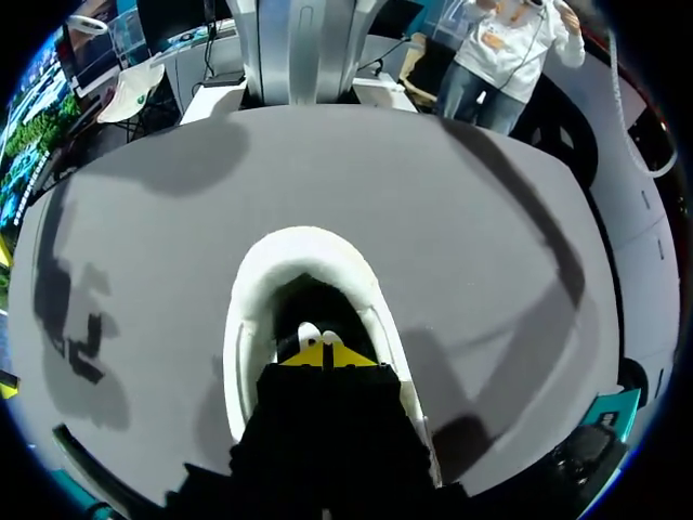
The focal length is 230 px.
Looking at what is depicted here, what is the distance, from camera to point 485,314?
0.193 m

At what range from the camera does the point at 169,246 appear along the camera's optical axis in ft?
0.579

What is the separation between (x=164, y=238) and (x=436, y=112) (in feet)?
3.806

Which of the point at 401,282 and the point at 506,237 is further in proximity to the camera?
the point at 506,237

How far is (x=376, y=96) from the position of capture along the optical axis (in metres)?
0.666

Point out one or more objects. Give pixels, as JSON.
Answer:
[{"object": "shoe", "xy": [251, 293]}]

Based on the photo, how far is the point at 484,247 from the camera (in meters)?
0.221

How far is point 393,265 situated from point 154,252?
0.759ft

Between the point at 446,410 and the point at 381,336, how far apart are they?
145 mm

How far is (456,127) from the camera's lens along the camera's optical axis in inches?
11.97

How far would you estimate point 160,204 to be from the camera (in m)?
0.190

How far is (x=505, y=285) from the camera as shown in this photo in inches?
8.19

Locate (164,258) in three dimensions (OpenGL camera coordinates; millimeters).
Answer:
(-166, 1, -172)

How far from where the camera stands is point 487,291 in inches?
7.97

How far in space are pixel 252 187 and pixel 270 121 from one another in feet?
0.373

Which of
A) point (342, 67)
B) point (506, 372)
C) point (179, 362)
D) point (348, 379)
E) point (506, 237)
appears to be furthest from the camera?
point (342, 67)

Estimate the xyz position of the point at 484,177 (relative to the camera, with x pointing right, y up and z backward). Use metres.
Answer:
(0.210, 0.118, -0.266)
